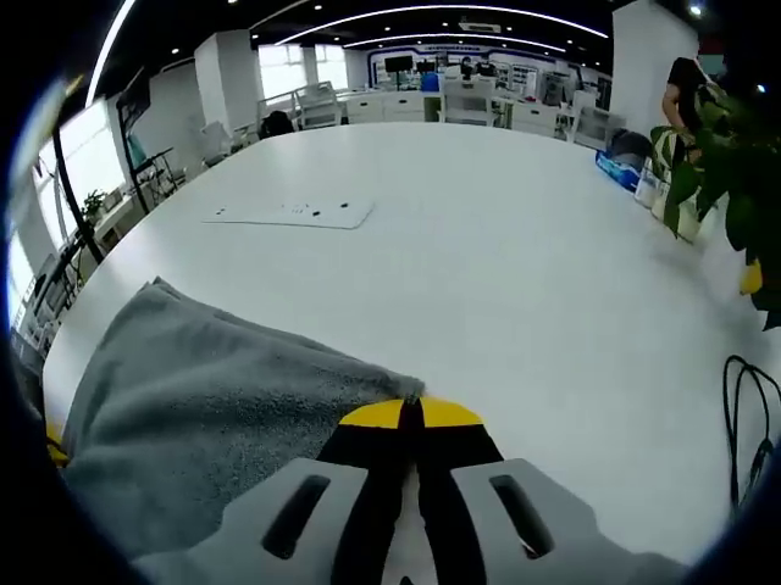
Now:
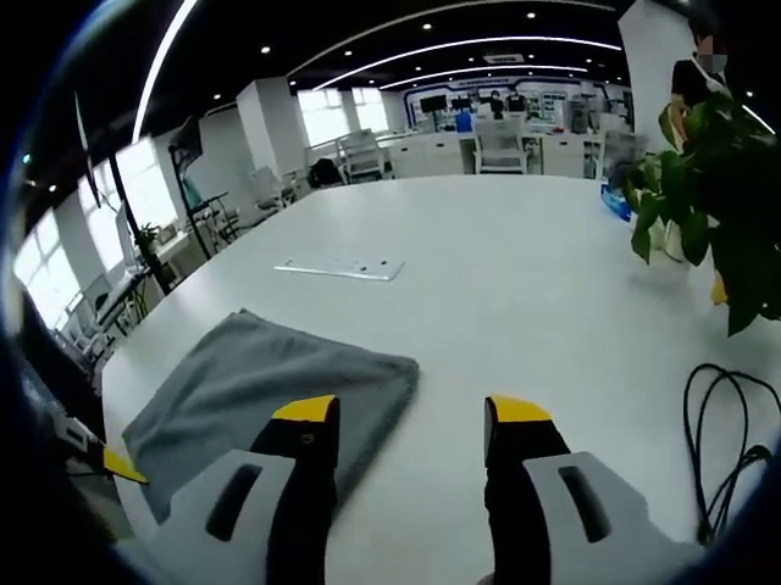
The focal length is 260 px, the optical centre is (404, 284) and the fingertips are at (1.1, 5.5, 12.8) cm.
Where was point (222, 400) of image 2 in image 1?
[127, 423]
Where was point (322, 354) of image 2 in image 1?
[247, 355]
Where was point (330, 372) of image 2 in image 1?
[249, 390]
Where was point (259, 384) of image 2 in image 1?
[159, 404]
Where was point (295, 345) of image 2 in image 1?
[209, 338]
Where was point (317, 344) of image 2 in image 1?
[245, 333]
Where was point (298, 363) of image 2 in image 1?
[210, 371]
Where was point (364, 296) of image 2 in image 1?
[318, 249]
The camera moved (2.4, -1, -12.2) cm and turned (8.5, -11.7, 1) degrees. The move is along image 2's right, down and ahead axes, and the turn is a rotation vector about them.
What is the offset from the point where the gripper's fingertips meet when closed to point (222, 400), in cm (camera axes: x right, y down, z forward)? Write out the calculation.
Match in image 1: (127, 423)
Lens distortion: too large to triangulate
Depth ≈ 22.9 cm
Right of the camera ≈ -21.7 cm
Down from the camera ≈ 13.8 cm
Offset = (right, down, depth) − fingertips = (-21.7, 13.8, 22.9) − (1.1, 5.5, 12.8) = (-22.8, 8.3, 10.1) cm
If I closed now, would that point be between the fingertips? no
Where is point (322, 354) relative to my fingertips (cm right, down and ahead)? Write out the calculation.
Match in image 1: (247, 355)
Lens distortion: large, but it mostly cancels out here
With the camera's turn undone = (247, 355) rotated by (-8.5, 11.7, -1) degrees = (308, 392)
Disparity in y = 392 − 354 = 38 px
Pixels from centre = 392 − 284 = 108 px
Depth = (focal length × move down − pixels from centre × move ahead) / disparity = (260 × (-1) − 108 × (-12.2)) / 38 = (-260 − (-1317.6)) / 38 = 1057.6 / 38 = 27.8 cm
Right of the camera ≈ -9.4 cm
Down from the camera ≈ 7.9 cm
Offset = (right, down, depth) − fingertips = (-9.4, 7.9, 27.8) − (1.1, 5.5, 12.8) = (-10.5, 2.4, 15.0) cm
If I closed now, would that point be between the fingertips? no
